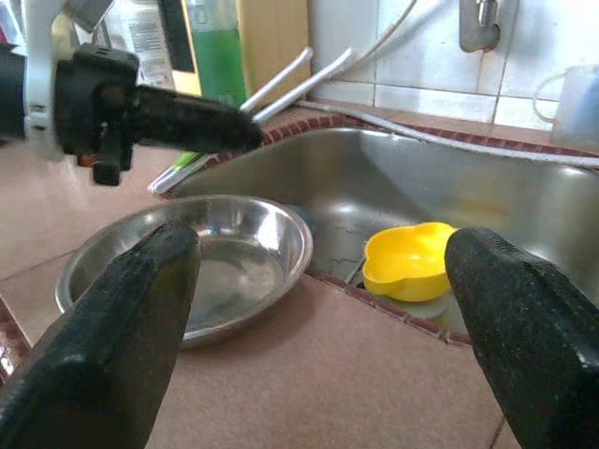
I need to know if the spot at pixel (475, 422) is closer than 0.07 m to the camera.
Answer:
No
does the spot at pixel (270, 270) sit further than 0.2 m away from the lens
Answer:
Yes
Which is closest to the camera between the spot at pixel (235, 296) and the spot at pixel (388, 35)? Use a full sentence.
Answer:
Of the spot at pixel (235, 296) and the spot at pixel (388, 35), the shallower in depth is the spot at pixel (235, 296).
